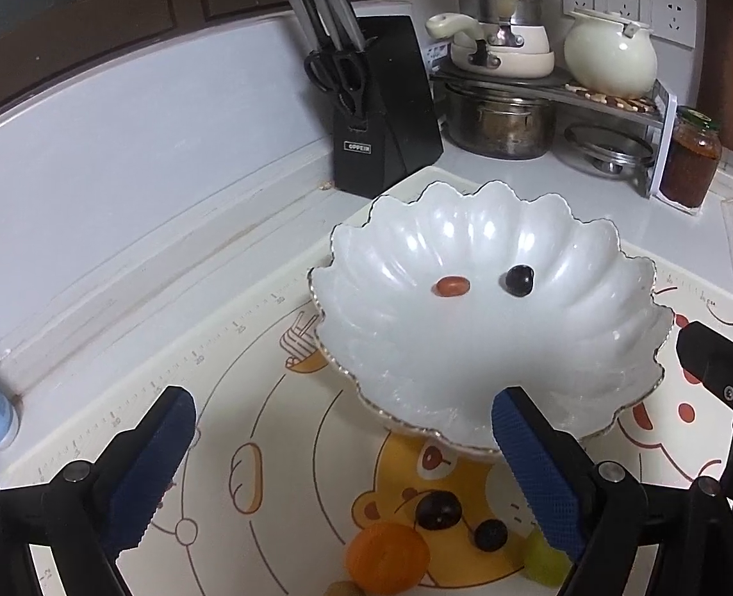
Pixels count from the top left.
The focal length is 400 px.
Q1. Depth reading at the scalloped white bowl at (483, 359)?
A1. 30.2 centimeters

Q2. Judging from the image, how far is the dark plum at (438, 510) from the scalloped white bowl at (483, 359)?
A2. 13.2 centimeters

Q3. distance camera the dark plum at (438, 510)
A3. 20.6 centimeters

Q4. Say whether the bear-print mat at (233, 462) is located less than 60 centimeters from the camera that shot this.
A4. yes

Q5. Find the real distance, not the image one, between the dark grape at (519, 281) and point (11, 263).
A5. 48.8 centimeters

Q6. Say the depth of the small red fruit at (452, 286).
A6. 34.5 centimeters

